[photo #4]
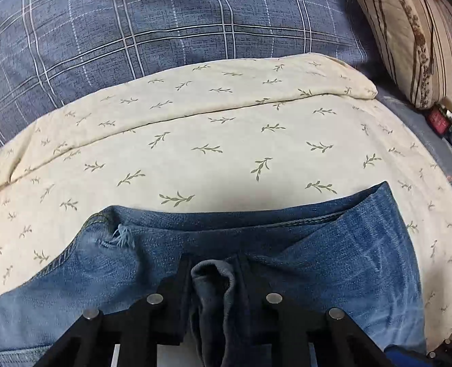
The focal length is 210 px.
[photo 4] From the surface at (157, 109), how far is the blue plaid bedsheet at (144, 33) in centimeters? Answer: Approximately 14.8 cm.
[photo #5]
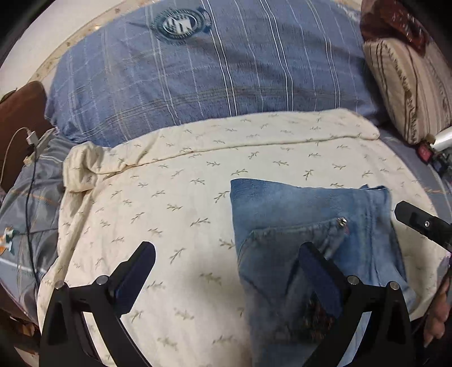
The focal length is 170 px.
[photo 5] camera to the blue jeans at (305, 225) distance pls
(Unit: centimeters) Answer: Somewhere near 14.9 cm.
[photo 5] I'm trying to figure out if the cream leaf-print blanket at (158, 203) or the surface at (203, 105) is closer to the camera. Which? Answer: It looks like the cream leaf-print blanket at (158, 203) is nearer.
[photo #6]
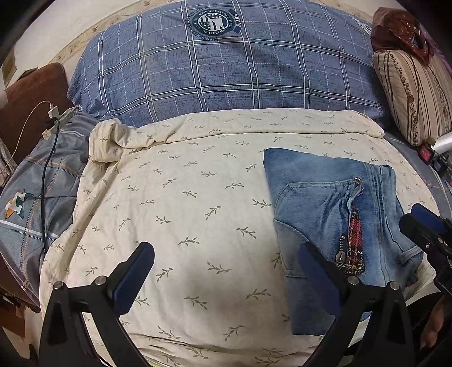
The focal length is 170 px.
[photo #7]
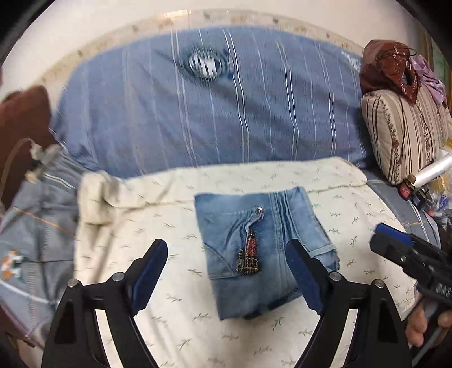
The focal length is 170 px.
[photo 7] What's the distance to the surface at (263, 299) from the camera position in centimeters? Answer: I'd estimate 17.4 cm.
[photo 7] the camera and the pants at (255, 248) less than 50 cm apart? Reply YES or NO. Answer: YES
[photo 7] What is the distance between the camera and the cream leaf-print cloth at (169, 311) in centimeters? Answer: I'd estimate 21.4 cm.
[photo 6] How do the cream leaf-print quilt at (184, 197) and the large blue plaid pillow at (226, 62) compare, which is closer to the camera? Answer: Closer: the cream leaf-print quilt
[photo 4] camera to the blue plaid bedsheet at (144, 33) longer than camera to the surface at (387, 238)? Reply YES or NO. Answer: YES
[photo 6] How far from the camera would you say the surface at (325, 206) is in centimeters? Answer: It's about 15.6 cm away.
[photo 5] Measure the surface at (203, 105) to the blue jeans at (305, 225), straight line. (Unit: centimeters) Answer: Estimated: 36.3 cm.
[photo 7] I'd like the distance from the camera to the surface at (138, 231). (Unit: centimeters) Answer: 33.2 cm, roughly.
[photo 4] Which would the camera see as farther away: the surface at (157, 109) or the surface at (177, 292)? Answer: It's the surface at (157, 109).
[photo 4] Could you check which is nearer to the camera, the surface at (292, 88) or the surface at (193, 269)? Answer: Closer: the surface at (193, 269)
